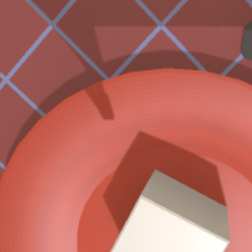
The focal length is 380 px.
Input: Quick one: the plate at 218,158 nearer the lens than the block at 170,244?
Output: No.
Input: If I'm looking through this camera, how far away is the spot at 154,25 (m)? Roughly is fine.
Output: 0.23
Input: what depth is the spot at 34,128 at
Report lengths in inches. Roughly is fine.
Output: 9
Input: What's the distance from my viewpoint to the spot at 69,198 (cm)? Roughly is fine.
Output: 25
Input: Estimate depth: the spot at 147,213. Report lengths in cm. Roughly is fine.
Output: 19
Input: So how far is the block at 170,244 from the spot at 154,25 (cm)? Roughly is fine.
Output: 12
